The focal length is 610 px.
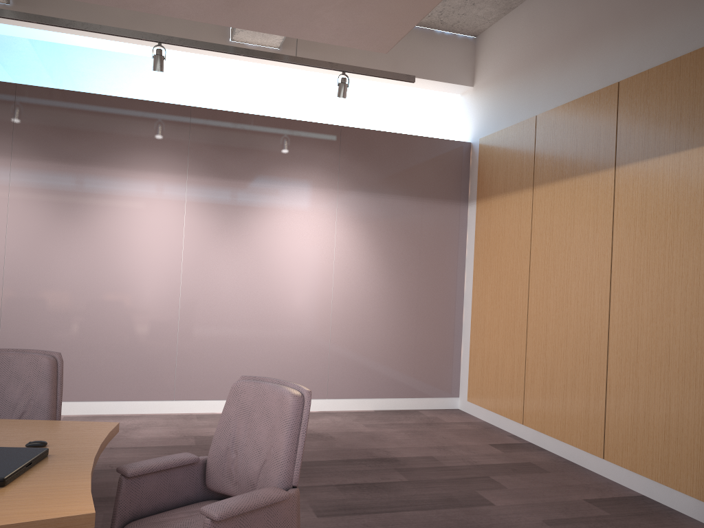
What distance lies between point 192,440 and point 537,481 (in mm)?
2746

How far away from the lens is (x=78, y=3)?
18.9 feet

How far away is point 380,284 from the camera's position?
6.64 metres

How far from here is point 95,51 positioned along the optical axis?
610 centimetres

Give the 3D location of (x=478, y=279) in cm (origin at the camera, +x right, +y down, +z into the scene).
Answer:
(138, 17, 663)

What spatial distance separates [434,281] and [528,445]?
82.4 inches

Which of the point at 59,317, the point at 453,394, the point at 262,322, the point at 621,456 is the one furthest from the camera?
the point at 453,394

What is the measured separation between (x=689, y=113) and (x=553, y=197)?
4.95ft

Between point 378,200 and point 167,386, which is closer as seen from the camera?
point 167,386

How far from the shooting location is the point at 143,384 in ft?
19.3

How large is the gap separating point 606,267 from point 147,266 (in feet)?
13.6

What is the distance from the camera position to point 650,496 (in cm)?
421

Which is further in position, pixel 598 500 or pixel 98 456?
pixel 598 500

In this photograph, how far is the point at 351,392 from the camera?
6.53 meters

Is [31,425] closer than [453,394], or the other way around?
[31,425]

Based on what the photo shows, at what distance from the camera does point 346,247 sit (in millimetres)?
6528

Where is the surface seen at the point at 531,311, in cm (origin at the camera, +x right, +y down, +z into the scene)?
(167, 44, 566)

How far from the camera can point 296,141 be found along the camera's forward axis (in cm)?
637

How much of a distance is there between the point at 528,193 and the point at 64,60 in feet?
15.5

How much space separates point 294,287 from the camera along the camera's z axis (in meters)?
6.35

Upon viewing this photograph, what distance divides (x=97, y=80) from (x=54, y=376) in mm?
4005

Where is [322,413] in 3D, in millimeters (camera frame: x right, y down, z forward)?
(-310, 1549, 6317)

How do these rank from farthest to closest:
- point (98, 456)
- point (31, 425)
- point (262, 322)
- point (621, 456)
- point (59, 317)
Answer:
point (262, 322) → point (59, 317) → point (621, 456) → point (31, 425) → point (98, 456)
